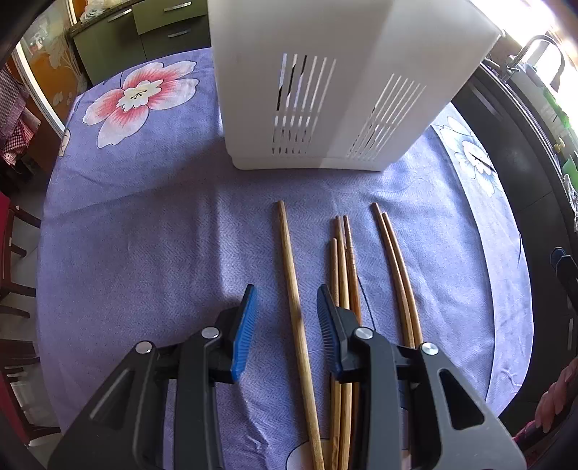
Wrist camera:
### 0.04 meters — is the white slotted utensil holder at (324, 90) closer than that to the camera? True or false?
false

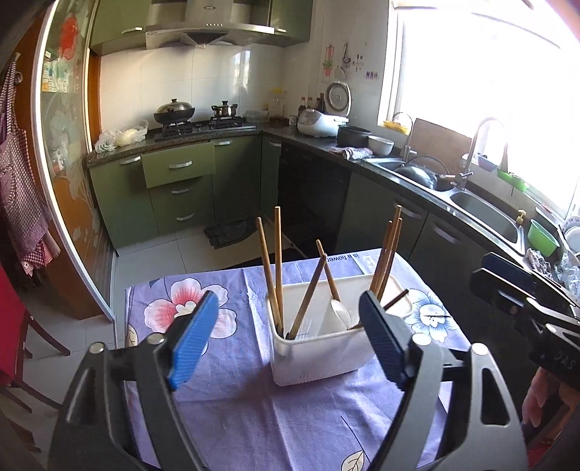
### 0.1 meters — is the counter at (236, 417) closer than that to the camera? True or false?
false

